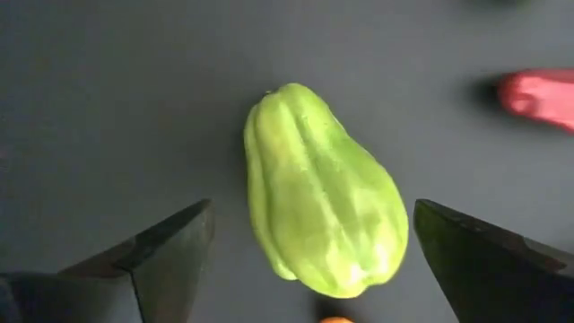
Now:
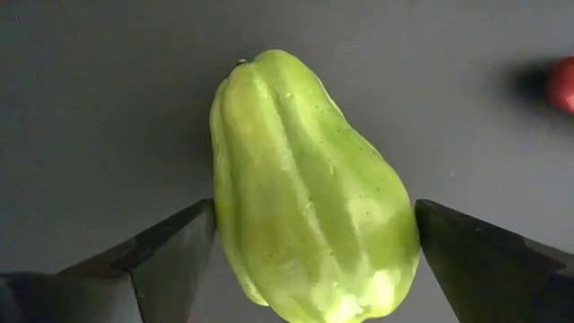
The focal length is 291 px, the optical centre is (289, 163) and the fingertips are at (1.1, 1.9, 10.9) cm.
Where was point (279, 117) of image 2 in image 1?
[298, 132]
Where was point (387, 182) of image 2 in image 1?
[378, 176]
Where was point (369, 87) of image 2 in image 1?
[356, 102]
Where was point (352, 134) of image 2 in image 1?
[351, 142]
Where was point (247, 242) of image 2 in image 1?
[276, 224]
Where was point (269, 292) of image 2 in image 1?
[295, 262]
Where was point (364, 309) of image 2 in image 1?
[368, 275]
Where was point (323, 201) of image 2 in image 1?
[332, 191]
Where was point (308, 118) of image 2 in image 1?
[320, 132]
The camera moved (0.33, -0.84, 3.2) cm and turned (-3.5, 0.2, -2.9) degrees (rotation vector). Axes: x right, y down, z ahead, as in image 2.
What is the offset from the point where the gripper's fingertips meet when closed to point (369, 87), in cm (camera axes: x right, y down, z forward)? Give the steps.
In image 1: (356, 102)
Lens distortion: small
Without the rotation = (356, 102) rotated by (3.5, -0.2, 2.9) degrees = (359, 87)
Disparity in x = 359 - 369 = -10 px
Pixels from centre = 359 - 289 = 70 px
Depth = (focal length * move right - pixels from centre * move ahead) / disparity = (291 * 0.33 - 70 * 3.2) / (-10) = (96.03 - 224) / (-10) = -127.97 / (-10) = 12.8 cm
Right of the camera = (x - centre x) * depth / focal length = (369 - 289) * 12.8 / 291 = 3.5 cm
Down from the camera = (y - centre y) * depth / focal length = (87 - 163) * 12.8 / 291 = -3.3 cm
From the fingertips = (right, down, depth) - fingertips = (3.5, -3.3, 12.8) - (1.1, 1.9, 10.9) = (2.4, -5.2, 1.9) cm
Between the fingers? no
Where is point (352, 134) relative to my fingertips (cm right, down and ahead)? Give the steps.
In image 1: (351, 142)
Lens distortion: small
Without the rotation = (351, 142) rotated by (3.5, -0.2, 2.9) degrees = (352, 127)
Disparity in y = 127 - 134 = -7 px, too small to triangulate
Depth ~ 9.9 cm
Right of the camera = (x - centre x) * depth / focal length = (352 - 289) * 9.9 / 291 = 2.1 cm
Down from the camera = (y - centre y) * depth / focal length = (134 - 163) * 9.9 / 291 = -1.0 cm
From the fingertips = (right, down, depth) - fingertips = (2.1, -1.0, 9.9) - (1.1, 1.9, 10.9) = (1.0, -2.9, -1.0) cm
Between the fingers? no
